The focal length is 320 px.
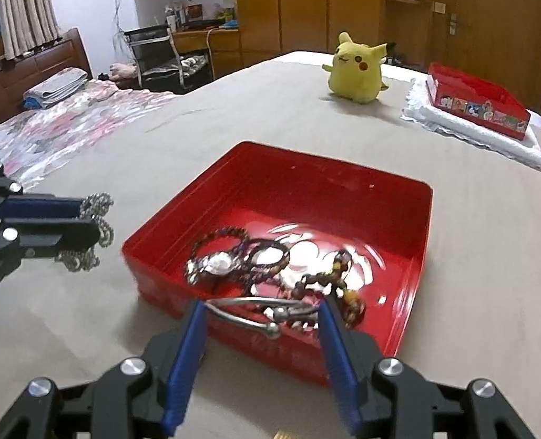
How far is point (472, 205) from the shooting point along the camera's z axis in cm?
41.2

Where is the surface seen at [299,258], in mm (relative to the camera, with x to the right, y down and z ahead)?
(32, 42, 348)

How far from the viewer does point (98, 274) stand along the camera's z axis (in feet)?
1.099

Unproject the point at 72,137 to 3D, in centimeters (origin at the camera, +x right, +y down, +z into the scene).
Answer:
(-108.6, -46.2, 149.1)

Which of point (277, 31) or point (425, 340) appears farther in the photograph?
point (277, 31)

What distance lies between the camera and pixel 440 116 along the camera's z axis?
23.04 inches

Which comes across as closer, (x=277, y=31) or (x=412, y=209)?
(x=412, y=209)

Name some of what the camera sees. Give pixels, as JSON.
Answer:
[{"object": "thin silver wire bangle", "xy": [256, 304]}]

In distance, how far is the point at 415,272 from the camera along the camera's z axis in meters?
0.280

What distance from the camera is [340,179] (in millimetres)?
383

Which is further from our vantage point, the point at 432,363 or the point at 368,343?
the point at 432,363

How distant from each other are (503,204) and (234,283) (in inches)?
16.83

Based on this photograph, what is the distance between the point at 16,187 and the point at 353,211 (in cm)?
34.9

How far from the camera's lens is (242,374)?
24.7cm

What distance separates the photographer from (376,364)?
0.250 ft

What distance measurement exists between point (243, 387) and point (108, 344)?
0.455 ft

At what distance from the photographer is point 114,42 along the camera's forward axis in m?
2.468

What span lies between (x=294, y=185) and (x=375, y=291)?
175 mm
